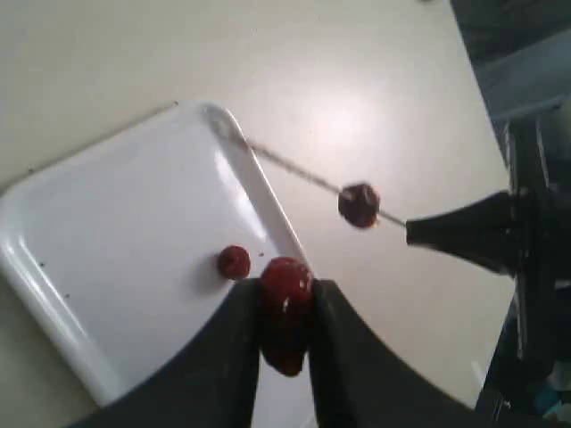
Q: If you measured from the camera, would the spot at (51, 402) or the spot at (70, 57) be closer?
A: The spot at (51, 402)
Q: Estimate depth: the spot at (387, 162). Answer in inches.
A: 21.1in
Q: Checking: how far is the spot at (551, 245) from the spot at (110, 115) in inches?
A: 11.0in
